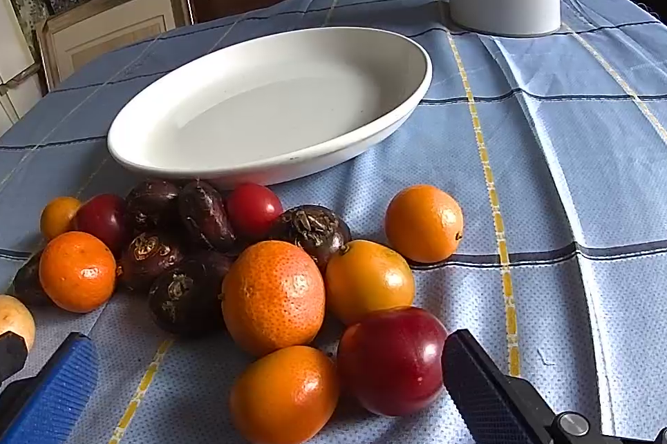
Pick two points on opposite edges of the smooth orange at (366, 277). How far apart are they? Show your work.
Physical size ≈ 3.4 cm
Edges: (326, 291), (407, 264)
Size in the image = √((407 − 326)² + (291 − 264)²) = 85 px
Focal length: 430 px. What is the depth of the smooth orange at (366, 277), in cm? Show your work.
Distance from the camera = focal length × physical size / size in the image = 430 × 3.4 / 85 = 17.2 cm
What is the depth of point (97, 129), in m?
0.44
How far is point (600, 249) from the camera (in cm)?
16.4
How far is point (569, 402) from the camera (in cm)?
12.0
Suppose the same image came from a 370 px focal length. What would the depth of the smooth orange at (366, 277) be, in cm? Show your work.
Distance from the camera = focal length × physical size / size in the image = 370 × 3.4 / 85 = 14.8 cm
